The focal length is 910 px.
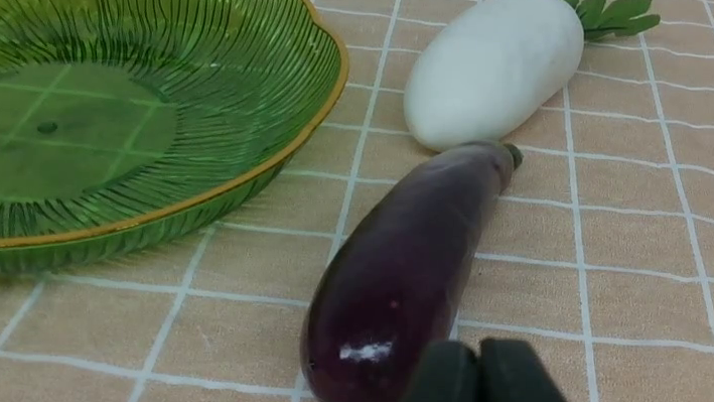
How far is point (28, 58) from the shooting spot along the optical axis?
45.9 centimetres

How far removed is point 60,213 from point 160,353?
86 millimetres

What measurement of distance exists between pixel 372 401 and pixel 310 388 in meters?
0.021

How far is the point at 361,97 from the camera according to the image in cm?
45.4

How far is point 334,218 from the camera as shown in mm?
376

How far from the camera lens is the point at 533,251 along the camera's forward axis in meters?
0.363

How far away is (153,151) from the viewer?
40.4cm

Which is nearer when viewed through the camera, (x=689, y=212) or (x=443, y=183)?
(x=443, y=183)

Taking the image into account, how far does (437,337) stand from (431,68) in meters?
0.159

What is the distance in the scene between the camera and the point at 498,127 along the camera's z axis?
0.404 meters

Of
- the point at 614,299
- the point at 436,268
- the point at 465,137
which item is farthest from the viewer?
the point at 465,137

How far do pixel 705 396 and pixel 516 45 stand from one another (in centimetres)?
17.9

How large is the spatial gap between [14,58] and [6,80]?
0.019m

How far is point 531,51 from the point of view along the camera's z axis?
0.412 metres

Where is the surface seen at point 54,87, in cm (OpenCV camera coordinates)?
(-14.0, -5.3, 44.1)

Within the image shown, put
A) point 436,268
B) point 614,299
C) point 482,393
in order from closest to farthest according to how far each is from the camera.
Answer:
point 482,393
point 436,268
point 614,299

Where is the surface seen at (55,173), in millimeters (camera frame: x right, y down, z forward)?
(-122, -11, 389)

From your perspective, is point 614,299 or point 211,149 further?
point 211,149

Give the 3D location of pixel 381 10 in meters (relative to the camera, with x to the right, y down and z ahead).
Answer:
(0.014, -0.112, 0.537)

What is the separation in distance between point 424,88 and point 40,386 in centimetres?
19.5

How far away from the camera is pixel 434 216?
1.015 feet

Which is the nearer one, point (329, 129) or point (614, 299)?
point (614, 299)

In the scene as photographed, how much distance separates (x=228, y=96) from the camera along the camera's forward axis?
44.1cm
